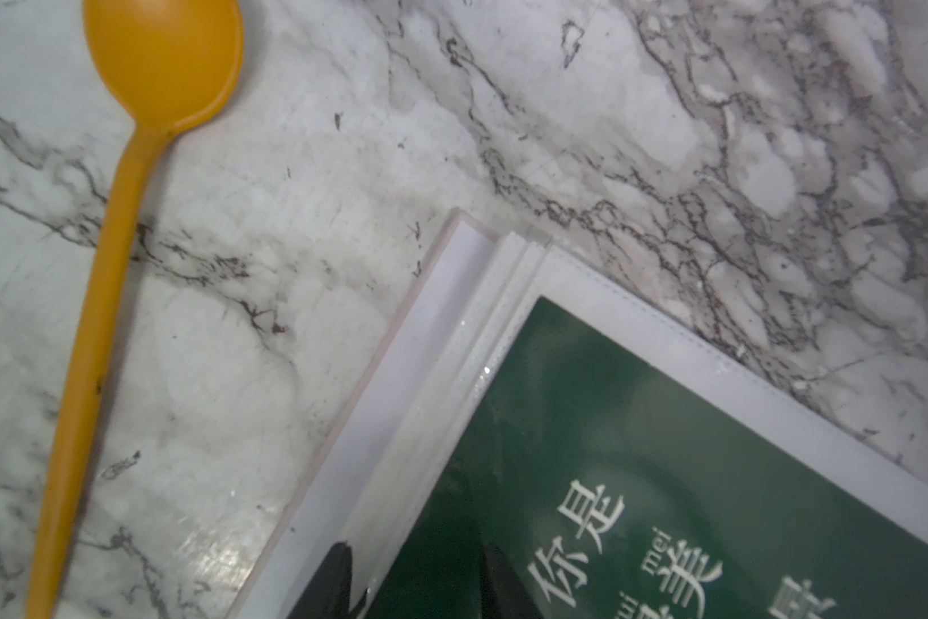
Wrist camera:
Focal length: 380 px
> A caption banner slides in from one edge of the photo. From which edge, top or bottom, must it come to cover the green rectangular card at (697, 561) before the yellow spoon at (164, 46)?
bottom
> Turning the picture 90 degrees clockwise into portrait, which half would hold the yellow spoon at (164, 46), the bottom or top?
top
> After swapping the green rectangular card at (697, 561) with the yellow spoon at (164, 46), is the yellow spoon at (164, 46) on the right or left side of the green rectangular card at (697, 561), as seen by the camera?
right
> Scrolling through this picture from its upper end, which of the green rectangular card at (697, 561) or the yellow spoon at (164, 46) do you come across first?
the yellow spoon
